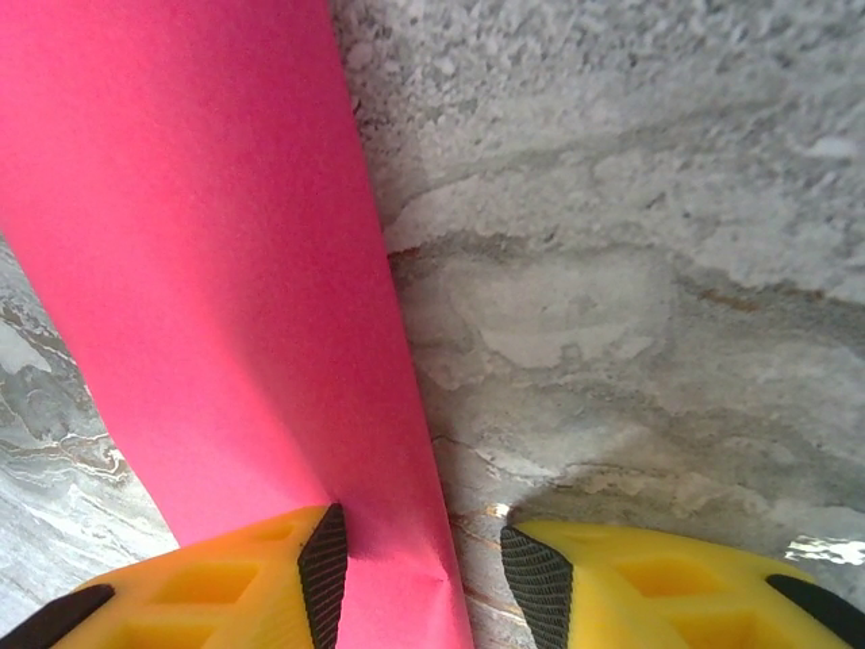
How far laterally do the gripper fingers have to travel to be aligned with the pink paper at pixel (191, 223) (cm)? 3.8 cm to the left
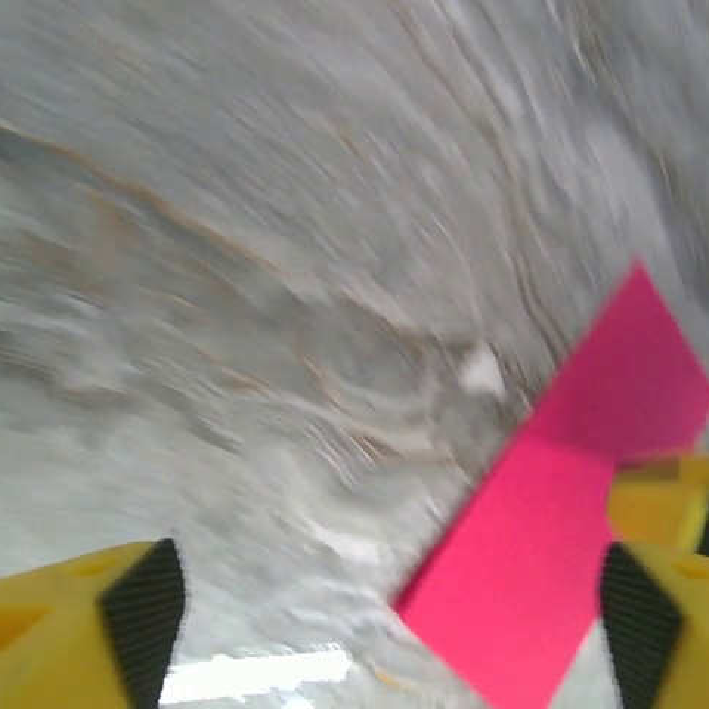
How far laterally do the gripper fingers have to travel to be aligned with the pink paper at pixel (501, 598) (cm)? 4.4 cm to the right
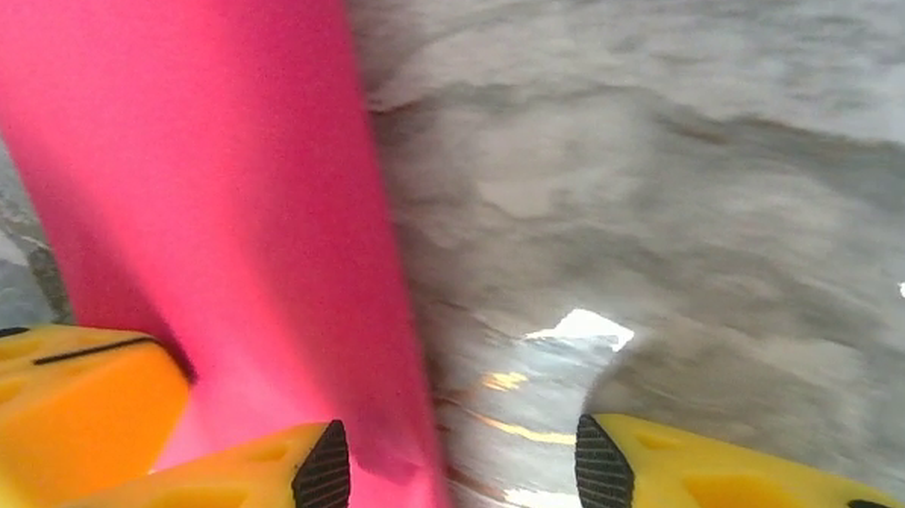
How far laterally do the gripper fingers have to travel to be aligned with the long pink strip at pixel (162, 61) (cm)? 4.8 cm to the left
